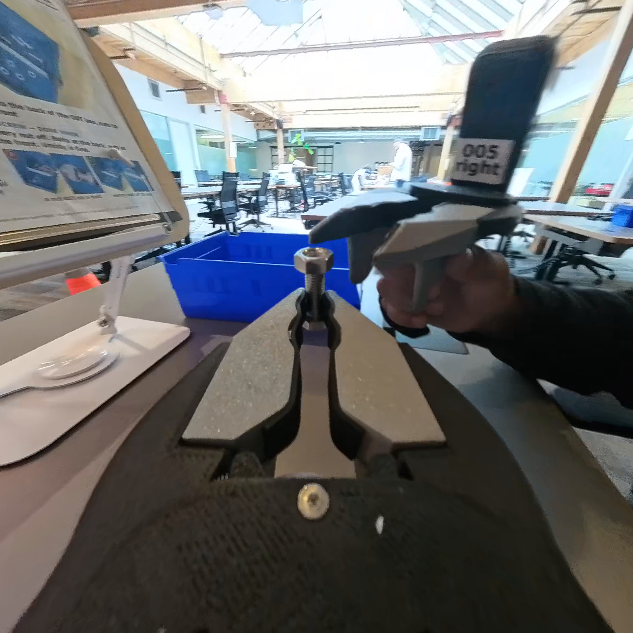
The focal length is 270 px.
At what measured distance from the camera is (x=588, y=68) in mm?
4021

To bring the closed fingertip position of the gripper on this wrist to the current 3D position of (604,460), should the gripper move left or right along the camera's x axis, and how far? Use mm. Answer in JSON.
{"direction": "right", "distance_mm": 1114}

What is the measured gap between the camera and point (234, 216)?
388.9cm

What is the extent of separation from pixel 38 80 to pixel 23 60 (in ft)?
0.046

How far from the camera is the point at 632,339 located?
23.6 centimetres

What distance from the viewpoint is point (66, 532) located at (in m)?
0.173

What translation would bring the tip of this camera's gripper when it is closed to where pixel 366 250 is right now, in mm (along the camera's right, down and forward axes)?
(34, -30, 28)

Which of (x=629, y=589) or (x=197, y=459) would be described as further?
(x=629, y=589)

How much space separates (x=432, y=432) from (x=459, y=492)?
1.3 centimetres

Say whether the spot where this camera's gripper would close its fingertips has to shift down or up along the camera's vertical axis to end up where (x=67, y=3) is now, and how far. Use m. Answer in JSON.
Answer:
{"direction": "up", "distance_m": 4.183}

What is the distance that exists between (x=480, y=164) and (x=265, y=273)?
0.256m

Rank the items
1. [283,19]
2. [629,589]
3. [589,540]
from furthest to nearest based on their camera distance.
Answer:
[283,19], [589,540], [629,589]

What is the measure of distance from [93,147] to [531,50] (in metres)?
0.371

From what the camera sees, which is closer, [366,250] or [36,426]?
[366,250]

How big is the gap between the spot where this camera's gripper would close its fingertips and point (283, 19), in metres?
4.571

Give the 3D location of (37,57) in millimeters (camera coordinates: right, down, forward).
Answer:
(-256, -238, 244)

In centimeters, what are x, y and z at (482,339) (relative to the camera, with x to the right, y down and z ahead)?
(16.0, 2.2, 25.7)

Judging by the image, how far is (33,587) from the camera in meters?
0.150

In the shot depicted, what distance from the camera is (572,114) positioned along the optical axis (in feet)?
13.654

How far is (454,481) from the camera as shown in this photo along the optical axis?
0.056m

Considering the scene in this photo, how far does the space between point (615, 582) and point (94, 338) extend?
0.536m

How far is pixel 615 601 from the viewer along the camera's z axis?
148 millimetres

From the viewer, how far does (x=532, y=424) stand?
10.02 inches

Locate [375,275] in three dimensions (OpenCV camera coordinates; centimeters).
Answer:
(14.0, -9.7, 62.9)

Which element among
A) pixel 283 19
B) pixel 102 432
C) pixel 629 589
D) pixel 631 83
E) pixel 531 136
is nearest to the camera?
pixel 629 589

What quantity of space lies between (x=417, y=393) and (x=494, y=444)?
0.067 ft

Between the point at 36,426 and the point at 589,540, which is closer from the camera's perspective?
the point at 589,540
